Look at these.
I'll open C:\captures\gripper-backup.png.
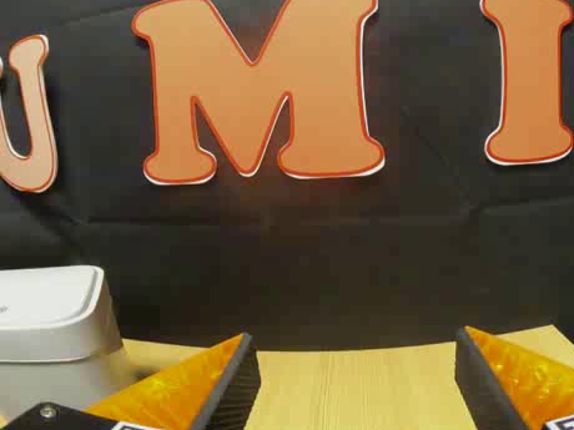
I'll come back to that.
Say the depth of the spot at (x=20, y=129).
approximately 615 millimeters
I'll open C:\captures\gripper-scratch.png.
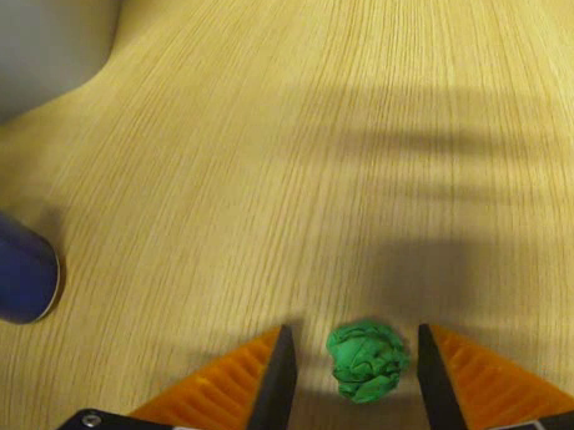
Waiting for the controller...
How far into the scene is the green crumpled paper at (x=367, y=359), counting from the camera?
approximately 131 millimeters
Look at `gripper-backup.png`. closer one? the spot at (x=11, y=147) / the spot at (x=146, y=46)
the spot at (x=146, y=46)
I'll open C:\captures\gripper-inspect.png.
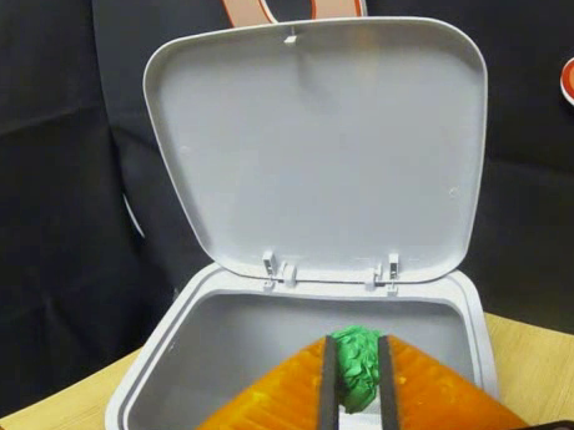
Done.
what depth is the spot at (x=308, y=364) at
approximately 130 millimeters
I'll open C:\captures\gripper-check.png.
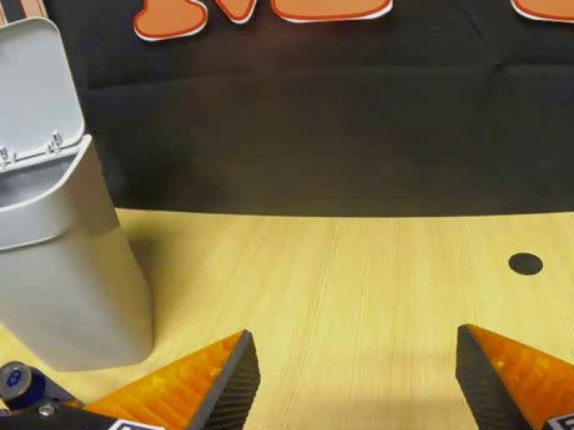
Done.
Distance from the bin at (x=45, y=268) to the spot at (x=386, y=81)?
approximately 463 millimeters
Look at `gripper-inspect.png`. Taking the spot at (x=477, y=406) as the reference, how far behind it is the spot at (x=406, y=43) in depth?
approximately 67 millimeters
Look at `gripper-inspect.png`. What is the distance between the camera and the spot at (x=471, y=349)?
approximately 193 millimeters
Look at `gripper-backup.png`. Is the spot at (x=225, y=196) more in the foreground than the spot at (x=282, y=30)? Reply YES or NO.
NO
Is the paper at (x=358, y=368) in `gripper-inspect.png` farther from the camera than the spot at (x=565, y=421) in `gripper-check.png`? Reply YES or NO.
YES
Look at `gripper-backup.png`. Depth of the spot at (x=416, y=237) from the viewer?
approximately 563 millimeters
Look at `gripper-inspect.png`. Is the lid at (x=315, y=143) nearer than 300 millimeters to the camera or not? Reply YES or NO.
YES
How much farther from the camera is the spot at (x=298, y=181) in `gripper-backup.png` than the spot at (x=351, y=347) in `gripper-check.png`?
101 millimeters
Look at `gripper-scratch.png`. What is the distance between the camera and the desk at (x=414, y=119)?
approximately 187 millimeters
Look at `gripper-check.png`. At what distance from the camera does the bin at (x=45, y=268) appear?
approximately 358 millimeters
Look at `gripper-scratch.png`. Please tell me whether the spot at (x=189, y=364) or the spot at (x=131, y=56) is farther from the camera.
the spot at (x=131, y=56)
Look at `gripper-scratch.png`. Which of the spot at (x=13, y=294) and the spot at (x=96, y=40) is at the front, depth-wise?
the spot at (x=13, y=294)
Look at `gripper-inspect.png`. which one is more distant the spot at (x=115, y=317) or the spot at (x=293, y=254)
the spot at (x=115, y=317)
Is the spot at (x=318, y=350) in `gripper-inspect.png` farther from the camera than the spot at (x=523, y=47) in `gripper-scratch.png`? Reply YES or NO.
NO
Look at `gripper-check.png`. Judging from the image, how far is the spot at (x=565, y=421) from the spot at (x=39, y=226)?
approximately 402 millimeters
